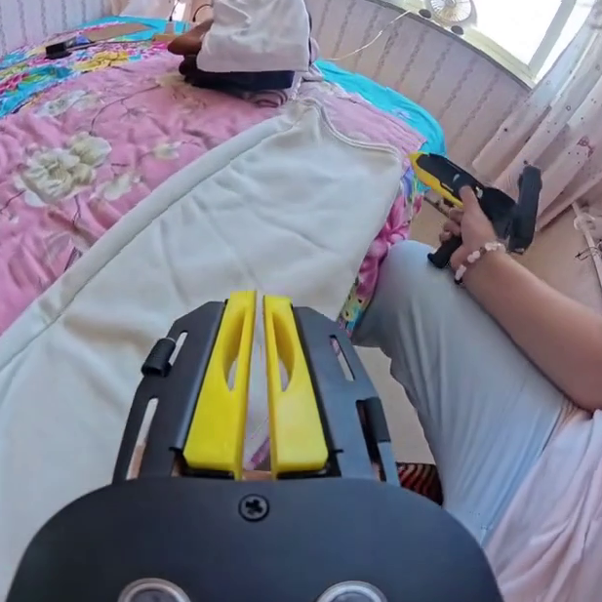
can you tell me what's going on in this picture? a black gripper with yellow fingers is held over a bed with a white cloth laid across a pink floral blanket, while a person beside it holds another black and yellow gripper.
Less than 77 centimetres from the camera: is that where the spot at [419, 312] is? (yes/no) yes
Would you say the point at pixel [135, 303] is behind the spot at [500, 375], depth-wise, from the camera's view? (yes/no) no
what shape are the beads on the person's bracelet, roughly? roundish
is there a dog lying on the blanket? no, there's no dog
